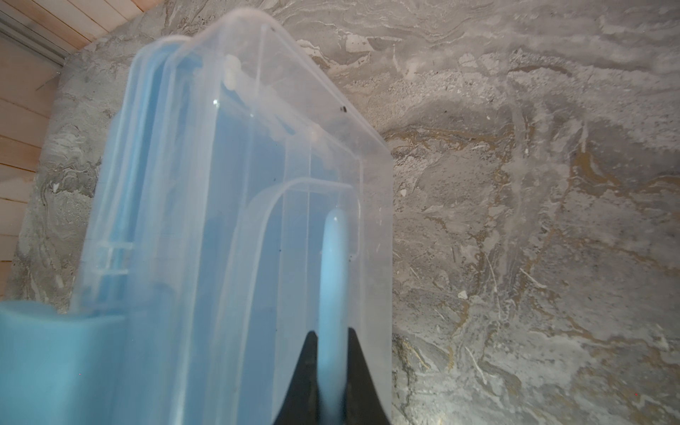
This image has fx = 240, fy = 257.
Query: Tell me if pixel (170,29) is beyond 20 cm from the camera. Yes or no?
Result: yes
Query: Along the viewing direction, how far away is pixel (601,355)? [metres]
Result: 0.145 m
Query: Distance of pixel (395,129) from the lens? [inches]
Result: 8.7 in
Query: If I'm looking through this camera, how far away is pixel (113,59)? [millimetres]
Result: 461 mm
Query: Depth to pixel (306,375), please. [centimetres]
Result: 6.9 cm
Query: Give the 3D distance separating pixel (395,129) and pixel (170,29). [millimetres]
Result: 430 mm
